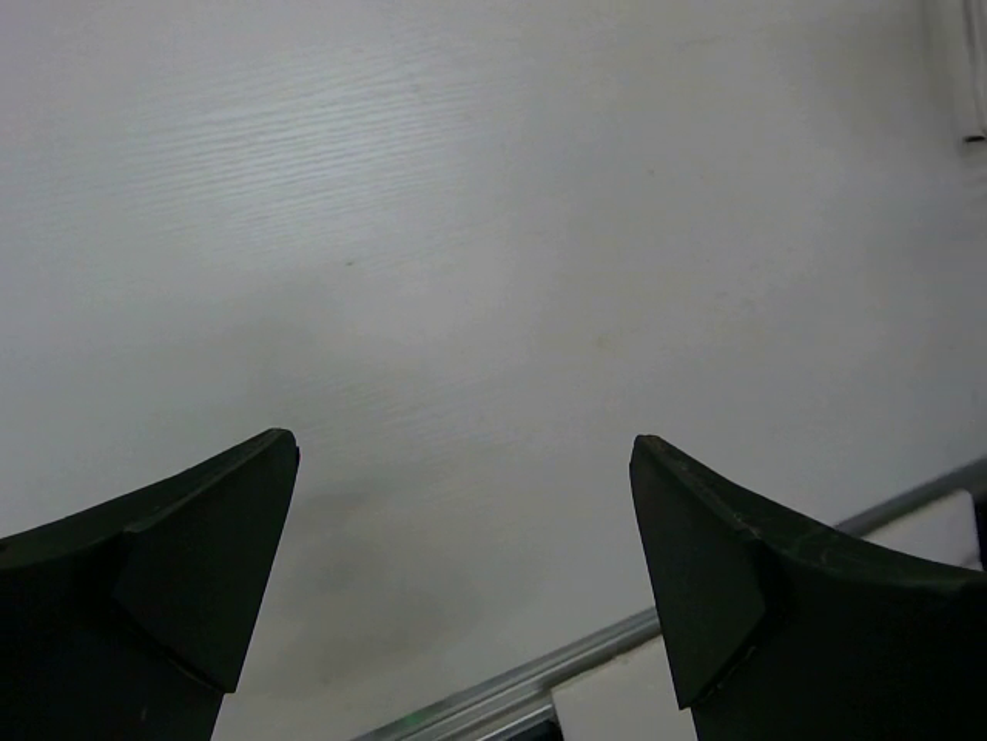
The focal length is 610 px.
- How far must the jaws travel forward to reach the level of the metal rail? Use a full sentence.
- In the pointing direction, the distance still to close between the jaws and the metal rail is 6 millimetres.
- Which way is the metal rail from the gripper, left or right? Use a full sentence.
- Horizontally, the metal rail is offset from the gripper to the right.
